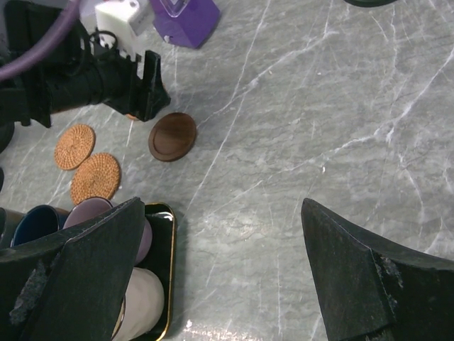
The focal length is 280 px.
<question>If this photo were rotated 90 degrees clockwise, would the wooden coaster at [74, 147] end up nearer the bottom or top?</question>
<answer>top</answer>
<question>Of right or left, which half of the picture lacks the wooden coaster at [74, 147]?</question>
<answer>right</answer>
